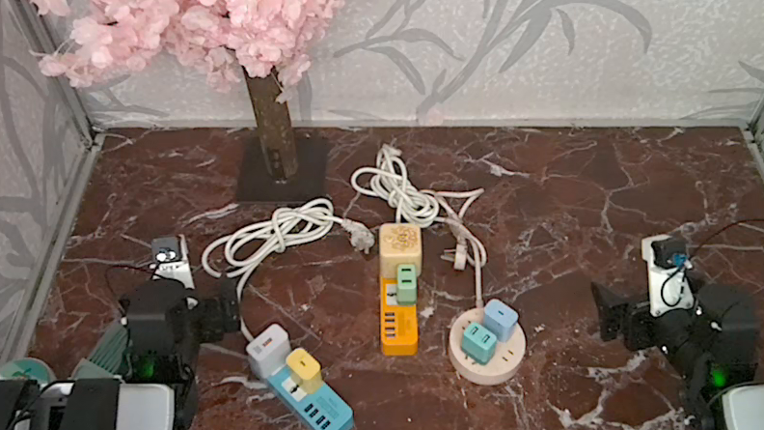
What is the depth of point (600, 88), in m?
1.222
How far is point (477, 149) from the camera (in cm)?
120.1
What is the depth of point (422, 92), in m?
1.222
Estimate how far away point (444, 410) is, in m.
0.911
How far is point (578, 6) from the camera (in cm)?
109.8
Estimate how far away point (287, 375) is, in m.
0.897
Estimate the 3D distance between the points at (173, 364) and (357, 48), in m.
0.611
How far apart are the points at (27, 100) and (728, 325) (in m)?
1.022
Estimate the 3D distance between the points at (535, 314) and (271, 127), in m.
0.471
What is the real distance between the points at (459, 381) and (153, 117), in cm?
71.5
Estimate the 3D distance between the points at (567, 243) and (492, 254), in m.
0.117
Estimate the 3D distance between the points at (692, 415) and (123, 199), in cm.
86.9
